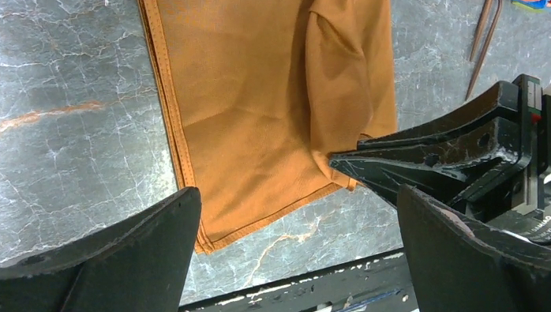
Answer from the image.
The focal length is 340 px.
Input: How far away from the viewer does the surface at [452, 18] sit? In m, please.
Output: 0.420m
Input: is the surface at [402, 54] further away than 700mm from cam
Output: nope
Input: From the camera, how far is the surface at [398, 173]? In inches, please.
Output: 8.4in
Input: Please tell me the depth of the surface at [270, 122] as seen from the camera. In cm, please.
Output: 30.2cm
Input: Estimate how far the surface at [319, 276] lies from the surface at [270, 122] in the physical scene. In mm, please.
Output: 200mm
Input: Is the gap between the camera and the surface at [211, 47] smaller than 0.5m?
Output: yep
